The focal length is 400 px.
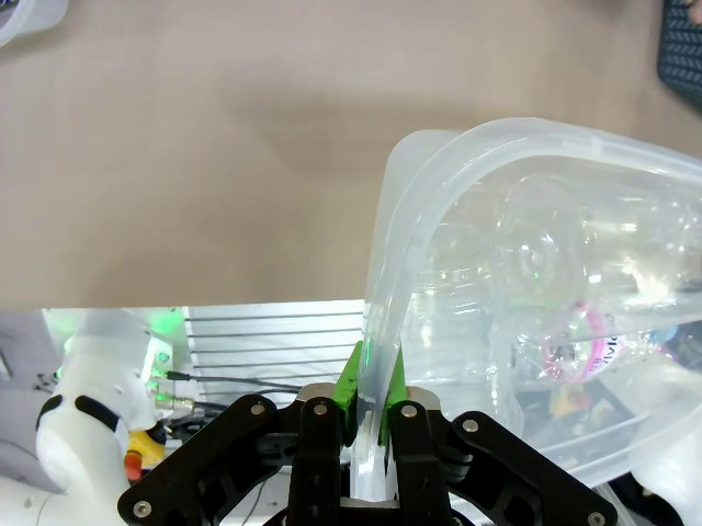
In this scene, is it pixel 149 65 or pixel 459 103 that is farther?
pixel 459 103

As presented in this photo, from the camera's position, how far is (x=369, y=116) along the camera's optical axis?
32.9 centimetres

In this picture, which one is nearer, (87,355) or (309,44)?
(309,44)

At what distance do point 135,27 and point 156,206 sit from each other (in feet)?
0.531

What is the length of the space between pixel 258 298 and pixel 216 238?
76mm

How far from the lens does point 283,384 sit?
2.070 feet

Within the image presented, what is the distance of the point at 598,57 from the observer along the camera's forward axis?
333mm

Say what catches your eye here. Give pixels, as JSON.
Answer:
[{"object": "bottles", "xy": [538, 253]}]

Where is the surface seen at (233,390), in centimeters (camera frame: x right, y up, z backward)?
(-19.3, -20.0, -61.3)

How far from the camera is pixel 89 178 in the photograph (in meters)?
0.300

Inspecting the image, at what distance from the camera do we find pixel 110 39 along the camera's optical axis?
25.0 centimetres

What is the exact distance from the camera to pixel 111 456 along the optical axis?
347 millimetres

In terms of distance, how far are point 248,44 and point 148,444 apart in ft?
2.109

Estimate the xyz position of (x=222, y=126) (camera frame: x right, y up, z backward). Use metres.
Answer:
(-0.108, 0.120, -0.308)

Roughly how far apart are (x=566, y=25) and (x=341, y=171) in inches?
11.23

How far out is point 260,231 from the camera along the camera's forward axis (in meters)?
0.359

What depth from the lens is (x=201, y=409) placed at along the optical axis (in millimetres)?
601

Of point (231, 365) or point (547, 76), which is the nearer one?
point (547, 76)
